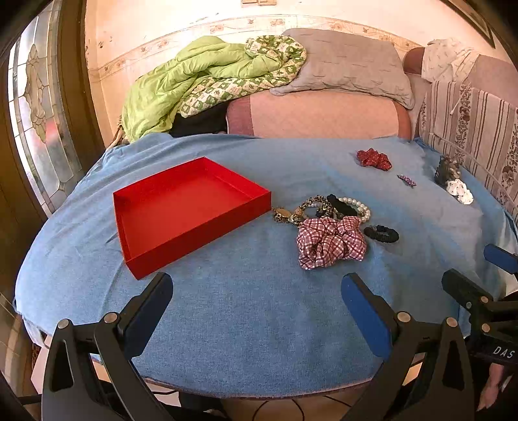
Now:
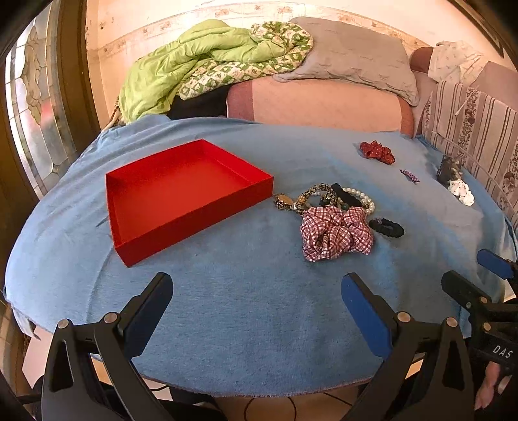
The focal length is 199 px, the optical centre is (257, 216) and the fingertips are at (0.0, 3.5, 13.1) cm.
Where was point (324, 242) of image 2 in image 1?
[318, 251]
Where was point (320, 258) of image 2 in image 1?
[314, 266]
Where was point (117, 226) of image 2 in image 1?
[126, 242]
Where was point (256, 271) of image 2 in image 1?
[254, 281]
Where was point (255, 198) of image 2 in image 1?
[255, 212]
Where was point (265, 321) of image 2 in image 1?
[263, 327]
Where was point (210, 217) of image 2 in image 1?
[212, 231]
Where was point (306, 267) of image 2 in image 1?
[301, 276]
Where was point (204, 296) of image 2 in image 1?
[207, 305]
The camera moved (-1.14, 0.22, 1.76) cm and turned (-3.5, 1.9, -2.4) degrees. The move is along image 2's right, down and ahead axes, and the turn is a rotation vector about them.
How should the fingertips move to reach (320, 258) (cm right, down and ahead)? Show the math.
In image 1: (314, 266)
Lens distortion: small
Corrected for the turn = (314, 266) rotated by (3.5, -1.9, 2.4) degrees = (304, 255)
Parallax in x = 304 − 320 = -16 px
Pixels from centre = 304 − 257 = 47 px
Depth = (focal length × move right − pixels from centre × move ahead) / parallax = (199 × (-1.14) − 47 × 1.76) / (-16) = (-226.86 − 82.72) / (-16) = -309.58 / (-16) = 19.3 cm
Right of the camera ≈ 6.4 cm
Down from the camera ≈ 4.3 cm
Offset = (right, down, depth) − fingertips = (6.4, 4.3, 19.3) − (0.0, 3.5, 13.1) = (6.4, 0.8, 6.2) cm
Is that point where the fingertips would close? no
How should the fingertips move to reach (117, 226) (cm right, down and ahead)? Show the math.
In image 1: (126, 242)
Lens distortion: too large to triangulate
Depth ≈ 24.3 cm
Right of the camera ≈ -20.8 cm
Down from the camera ≈ 1.4 cm
Offset = (right, down, depth) − fingertips = (-20.8, 1.4, 24.3) − (0.0, 3.5, 13.1) = (-20.8, -2.1, 11.2) cm
Is that point where the fingertips would close? no
